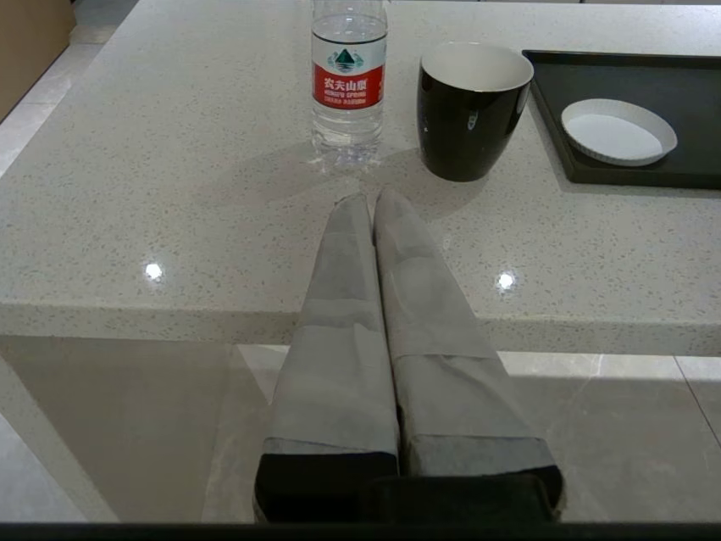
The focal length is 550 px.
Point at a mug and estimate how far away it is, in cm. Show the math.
Pixel: (475, 75)
Opposite edges: (467, 181), (478, 42)
Size in the image = sqrt((478 - 467)^2 + (181 - 42)^2) = 139 px
True size ≈ 12.1 cm
Distance from the camera = focal length * true size / size in the image = 550 * 12.1 / 139 = 47.9 cm
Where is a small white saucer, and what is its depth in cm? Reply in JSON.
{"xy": [618, 132], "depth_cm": 53.1}
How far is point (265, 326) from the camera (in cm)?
37.7
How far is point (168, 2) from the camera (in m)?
0.803
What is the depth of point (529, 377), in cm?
122.8
